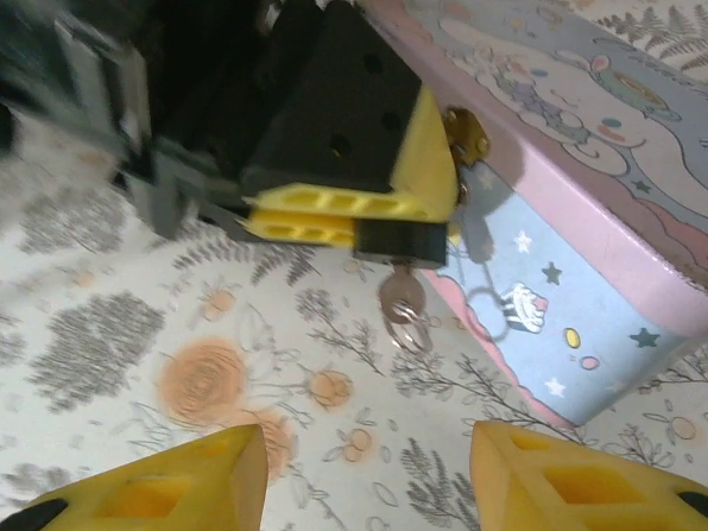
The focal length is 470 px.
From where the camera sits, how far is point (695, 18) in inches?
13.93

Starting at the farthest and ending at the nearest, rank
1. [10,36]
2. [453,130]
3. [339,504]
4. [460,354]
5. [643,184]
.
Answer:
1. [460,354]
2. [339,504]
3. [453,130]
4. [643,184]
5. [10,36]

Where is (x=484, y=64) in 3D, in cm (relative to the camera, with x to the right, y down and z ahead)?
(4.7, -7.2, 16.5)

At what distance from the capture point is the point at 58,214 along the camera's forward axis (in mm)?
278

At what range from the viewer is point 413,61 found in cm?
16.3

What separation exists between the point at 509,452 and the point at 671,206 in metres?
0.089

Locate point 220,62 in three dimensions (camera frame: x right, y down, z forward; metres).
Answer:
(-0.032, -0.049, 0.112)

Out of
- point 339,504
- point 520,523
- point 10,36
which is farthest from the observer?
point 339,504

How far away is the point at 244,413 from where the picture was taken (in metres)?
0.199

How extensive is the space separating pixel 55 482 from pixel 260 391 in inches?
3.49

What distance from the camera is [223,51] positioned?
0.367 ft

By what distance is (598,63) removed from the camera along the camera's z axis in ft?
0.614

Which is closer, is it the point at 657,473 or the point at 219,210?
the point at 657,473

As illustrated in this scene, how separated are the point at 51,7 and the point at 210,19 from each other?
0.097 feet

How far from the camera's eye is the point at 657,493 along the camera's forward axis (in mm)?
62

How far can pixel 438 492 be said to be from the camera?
0.576 feet

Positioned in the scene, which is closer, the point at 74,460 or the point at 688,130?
the point at 688,130

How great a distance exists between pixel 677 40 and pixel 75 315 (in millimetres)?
440

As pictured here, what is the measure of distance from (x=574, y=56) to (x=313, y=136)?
13.7 cm

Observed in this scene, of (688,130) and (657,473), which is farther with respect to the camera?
(688,130)

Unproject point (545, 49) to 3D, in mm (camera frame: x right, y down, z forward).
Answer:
(79, -89, 188)

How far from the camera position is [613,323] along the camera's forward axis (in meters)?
0.122
